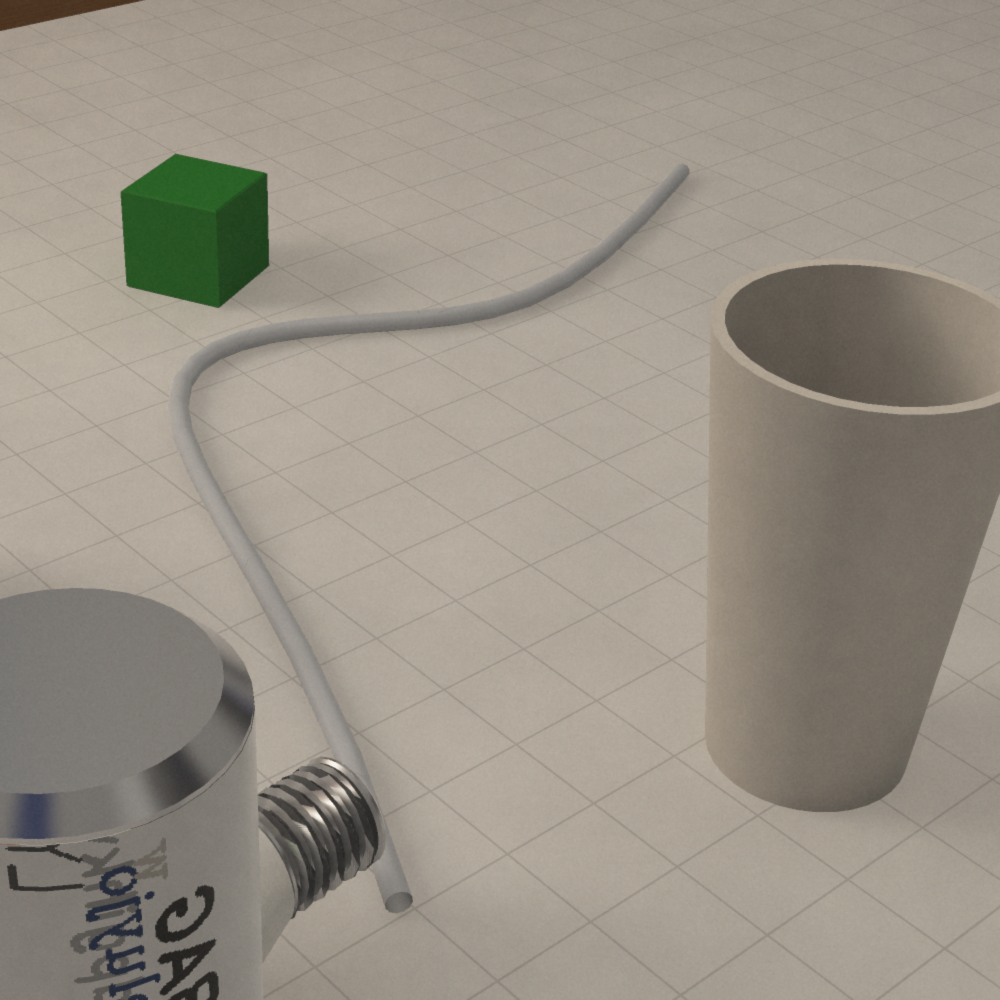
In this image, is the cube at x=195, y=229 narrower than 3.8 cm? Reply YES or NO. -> NO
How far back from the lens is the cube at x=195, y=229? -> About 63.4 cm.
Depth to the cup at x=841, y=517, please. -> About 39.6 cm from the camera.
